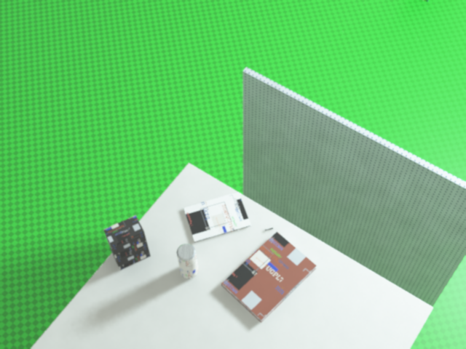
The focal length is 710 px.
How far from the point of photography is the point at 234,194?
7.249 feet

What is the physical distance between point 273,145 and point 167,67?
1223 mm

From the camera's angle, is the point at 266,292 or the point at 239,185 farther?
the point at 239,185

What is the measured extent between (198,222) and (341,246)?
0.862m

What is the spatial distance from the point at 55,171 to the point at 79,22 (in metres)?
0.929

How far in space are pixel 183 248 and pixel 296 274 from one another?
0.343 m

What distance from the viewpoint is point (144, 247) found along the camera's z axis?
205.0cm

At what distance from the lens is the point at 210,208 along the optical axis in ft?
7.168

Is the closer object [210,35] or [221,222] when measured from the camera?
[221,222]

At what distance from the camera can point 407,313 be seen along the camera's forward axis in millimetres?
2012

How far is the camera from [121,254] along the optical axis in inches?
79.45

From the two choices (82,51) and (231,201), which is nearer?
(231,201)

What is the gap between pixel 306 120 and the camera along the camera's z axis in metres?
2.309

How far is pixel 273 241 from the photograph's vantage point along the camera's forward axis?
2.110 meters

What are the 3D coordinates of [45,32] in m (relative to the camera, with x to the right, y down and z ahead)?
(-0.985, -0.748, 3.726)

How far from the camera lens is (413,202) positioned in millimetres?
2290

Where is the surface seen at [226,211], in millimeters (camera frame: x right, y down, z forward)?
(-19, 113, 2179)
